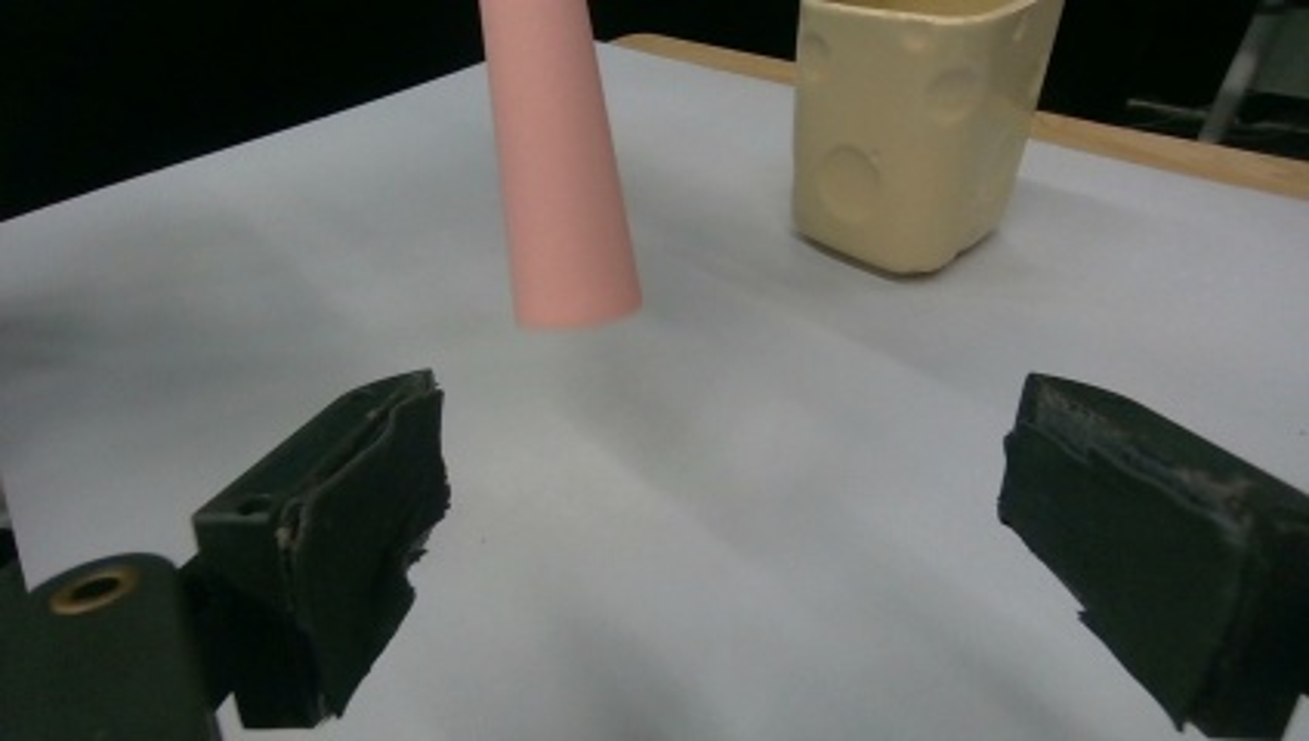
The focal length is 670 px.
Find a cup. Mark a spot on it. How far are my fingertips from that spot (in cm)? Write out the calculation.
Where the fingertips would meet: at (706, 408), depth ≈ 11.2 cm
Cup: at (921, 69), depth ≈ 24.0 cm
Ahead = object depth - fingertip depth = 24.0 - 11.2 = 12.8 cm
Right of the fingertips ≈ 8.7 cm
Down from the fingertips ≈ -11.4 cm
Total distance = sqrt(ahead^2 + right^2 + down^2) = sqrt(12.8^2 + 8.7^2 + (-11.4)^2) = 19.2 cm
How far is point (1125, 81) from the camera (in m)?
1.55
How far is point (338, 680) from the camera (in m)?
0.07
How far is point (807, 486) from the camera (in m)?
0.22
